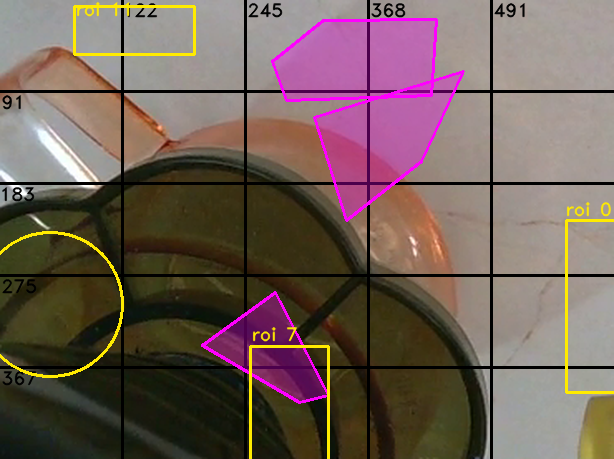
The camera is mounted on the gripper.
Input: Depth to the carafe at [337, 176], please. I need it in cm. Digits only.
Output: 18.5
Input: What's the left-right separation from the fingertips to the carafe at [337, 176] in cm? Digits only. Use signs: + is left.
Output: 1.0
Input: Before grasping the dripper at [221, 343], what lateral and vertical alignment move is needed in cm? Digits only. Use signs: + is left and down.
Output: (2.4, -0.6)
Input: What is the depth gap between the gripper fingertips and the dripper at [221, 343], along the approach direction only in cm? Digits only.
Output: 1.1
